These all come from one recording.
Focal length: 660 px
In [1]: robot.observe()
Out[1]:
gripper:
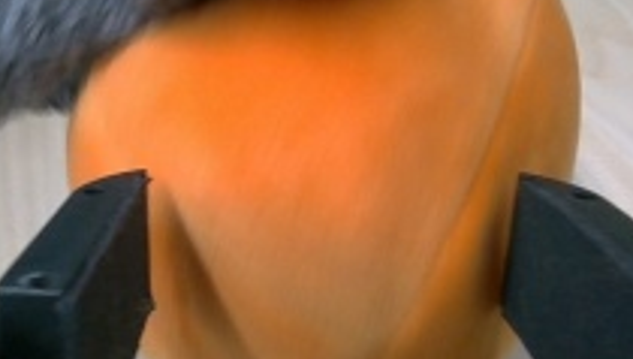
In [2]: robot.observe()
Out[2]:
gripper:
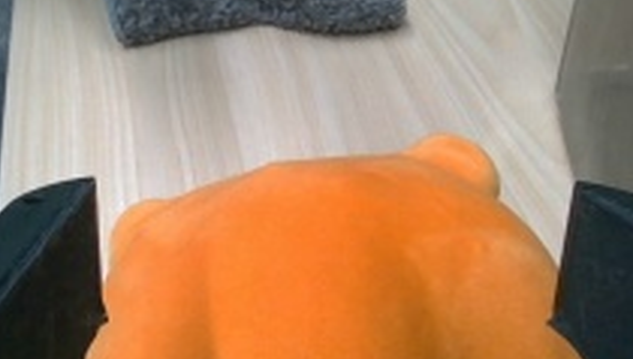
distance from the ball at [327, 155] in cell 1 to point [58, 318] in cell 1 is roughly 5.7 centimeters
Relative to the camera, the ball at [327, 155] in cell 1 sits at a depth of 11.2 centimeters.
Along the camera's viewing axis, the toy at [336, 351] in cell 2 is 11.6 centimeters out.
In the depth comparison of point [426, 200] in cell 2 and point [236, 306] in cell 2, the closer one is point [236, 306] in cell 2.
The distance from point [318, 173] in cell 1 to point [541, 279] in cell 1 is 3.9 centimeters.
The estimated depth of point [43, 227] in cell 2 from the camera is 7.8 centimeters.
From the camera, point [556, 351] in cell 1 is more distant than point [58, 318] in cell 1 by 2.4 centimeters.
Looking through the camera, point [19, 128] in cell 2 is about 29.3 centimeters away.
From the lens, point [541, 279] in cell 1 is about 9.3 centimeters away.
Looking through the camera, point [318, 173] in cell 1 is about 11.3 centimeters away.
